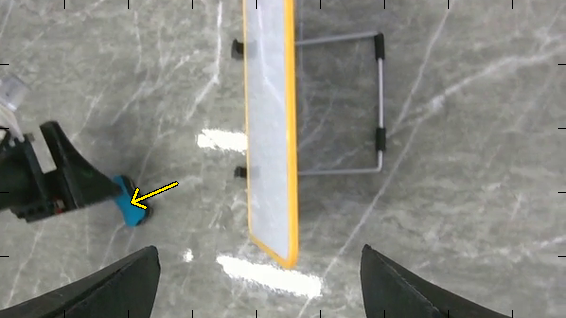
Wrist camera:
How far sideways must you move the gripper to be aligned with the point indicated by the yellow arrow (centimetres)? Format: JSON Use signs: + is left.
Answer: {"left_cm": 18.4}
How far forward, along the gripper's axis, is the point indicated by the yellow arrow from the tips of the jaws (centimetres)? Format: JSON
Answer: {"answer_cm": 24.8}
